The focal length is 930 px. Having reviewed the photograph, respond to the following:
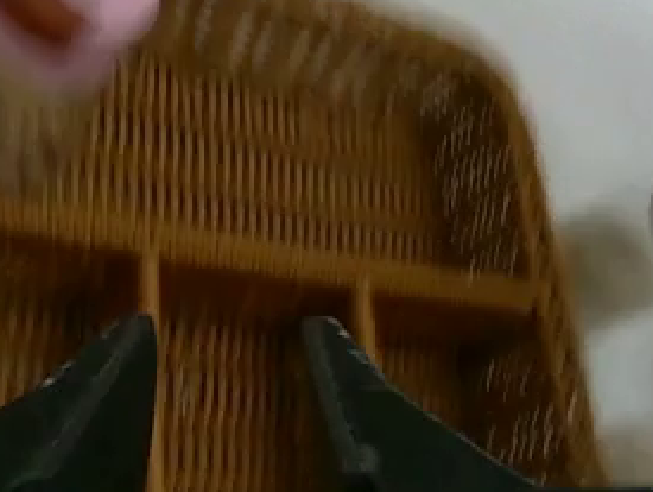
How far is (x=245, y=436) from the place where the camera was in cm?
34.6

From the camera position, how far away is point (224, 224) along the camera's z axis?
37.6 centimetres

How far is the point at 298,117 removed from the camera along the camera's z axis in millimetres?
420

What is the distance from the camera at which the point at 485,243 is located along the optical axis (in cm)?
41.7

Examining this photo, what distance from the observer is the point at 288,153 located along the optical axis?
410 millimetres

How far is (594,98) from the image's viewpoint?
1.905 ft

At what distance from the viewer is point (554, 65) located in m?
0.570

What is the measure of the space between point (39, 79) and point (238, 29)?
0.136 m

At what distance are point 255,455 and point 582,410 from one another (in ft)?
0.428

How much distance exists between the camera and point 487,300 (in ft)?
1.217

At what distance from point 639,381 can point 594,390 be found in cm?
3.8

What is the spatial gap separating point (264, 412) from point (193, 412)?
3.0 cm

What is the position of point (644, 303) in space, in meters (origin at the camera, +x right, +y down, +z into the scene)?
(0.150, 0.027, 0.452)

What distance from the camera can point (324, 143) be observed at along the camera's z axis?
0.423 meters

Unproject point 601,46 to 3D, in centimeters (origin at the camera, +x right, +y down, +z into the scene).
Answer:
(17.6, -12.9, 60.9)

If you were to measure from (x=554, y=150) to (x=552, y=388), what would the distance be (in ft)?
0.653

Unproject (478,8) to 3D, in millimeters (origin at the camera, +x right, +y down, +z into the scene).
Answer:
(88, -139, 549)
